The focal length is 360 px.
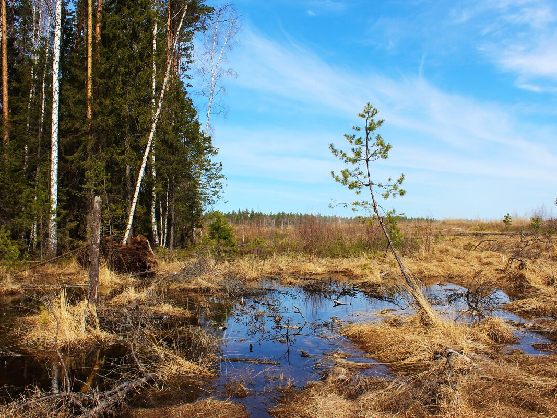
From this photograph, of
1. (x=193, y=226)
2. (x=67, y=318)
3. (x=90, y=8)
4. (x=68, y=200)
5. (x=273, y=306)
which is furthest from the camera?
(x=193, y=226)

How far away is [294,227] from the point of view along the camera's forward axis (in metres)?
18.2

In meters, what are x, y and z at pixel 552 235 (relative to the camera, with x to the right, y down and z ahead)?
(13.61, 1.31, 18.39)

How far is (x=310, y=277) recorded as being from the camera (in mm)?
11616

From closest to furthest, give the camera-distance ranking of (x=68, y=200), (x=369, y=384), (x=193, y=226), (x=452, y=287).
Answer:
1. (x=369, y=384)
2. (x=452, y=287)
3. (x=68, y=200)
4. (x=193, y=226)

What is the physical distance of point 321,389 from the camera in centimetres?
357

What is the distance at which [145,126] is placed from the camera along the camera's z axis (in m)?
13.0

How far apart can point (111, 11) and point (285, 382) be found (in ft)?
51.6

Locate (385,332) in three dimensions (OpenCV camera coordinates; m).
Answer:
(1.55, 1.80, 5.32)

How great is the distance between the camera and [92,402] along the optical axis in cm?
324

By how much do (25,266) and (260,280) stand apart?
681 centimetres

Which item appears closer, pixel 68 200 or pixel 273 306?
pixel 273 306

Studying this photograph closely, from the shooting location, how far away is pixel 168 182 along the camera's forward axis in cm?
1575

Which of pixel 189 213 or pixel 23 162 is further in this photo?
pixel 189 213

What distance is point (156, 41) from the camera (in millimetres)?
13155

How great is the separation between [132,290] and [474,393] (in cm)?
624

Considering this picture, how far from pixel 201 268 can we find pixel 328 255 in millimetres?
6037

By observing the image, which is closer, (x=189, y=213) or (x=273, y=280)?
(x=273, y=280)

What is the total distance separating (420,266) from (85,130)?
11941 millimetres

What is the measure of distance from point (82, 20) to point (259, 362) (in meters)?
16.9

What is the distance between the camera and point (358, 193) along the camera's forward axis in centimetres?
624

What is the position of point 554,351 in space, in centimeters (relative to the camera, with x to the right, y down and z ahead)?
(356, 184, 478)

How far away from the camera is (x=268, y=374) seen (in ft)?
13.6
